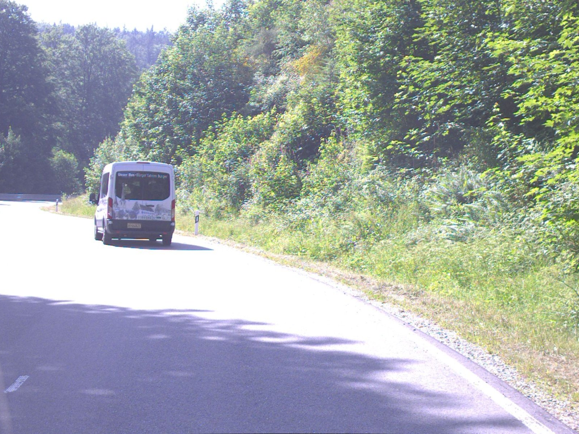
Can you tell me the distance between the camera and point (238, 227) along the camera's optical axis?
4774 cm

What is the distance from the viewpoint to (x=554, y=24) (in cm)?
2607

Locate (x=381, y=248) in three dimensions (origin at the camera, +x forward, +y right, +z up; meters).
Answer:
(29.39, 2.19, -0.73)

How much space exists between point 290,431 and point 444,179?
84.1 ft

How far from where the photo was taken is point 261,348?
1248 centimetres

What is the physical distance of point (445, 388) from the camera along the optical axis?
393 inches

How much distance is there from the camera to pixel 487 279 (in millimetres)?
21137

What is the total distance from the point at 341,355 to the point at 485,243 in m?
10.9

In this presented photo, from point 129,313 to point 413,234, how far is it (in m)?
14.3

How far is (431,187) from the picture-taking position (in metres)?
33.1

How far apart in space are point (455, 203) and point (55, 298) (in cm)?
1340

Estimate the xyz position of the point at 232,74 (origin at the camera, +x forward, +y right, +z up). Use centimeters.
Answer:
(7613, -352, 869)

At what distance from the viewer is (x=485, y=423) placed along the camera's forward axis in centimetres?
845

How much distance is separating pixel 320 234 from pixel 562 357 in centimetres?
2487

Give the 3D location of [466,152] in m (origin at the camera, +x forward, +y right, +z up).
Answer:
(36.50, 5.23, 1.90)

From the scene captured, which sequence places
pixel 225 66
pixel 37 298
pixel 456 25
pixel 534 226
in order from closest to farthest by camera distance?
pixel 37 298, pixel 534 226, pixel 456 25, pixel 225 66

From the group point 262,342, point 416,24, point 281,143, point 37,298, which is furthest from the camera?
point 281,143

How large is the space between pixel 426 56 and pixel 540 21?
1235cm

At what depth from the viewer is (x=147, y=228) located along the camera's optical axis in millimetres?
35086

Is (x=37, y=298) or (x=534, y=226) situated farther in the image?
(x=534, y=226)

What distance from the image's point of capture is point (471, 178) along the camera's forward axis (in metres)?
29.3

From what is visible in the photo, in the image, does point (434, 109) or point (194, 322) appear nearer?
point (194, 322)
